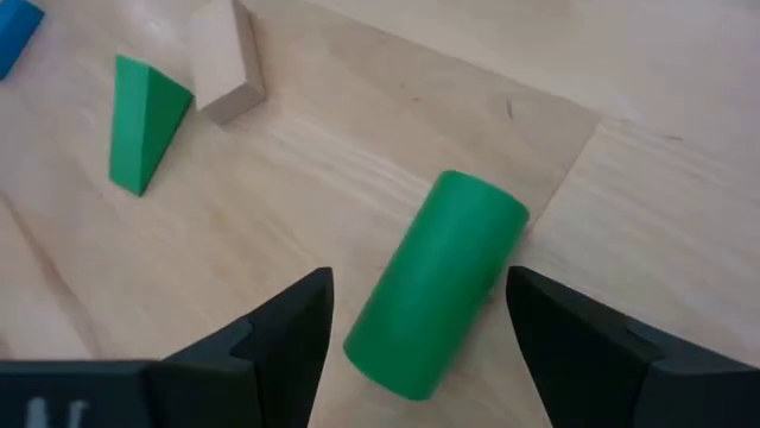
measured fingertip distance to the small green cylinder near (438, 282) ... 11mm.
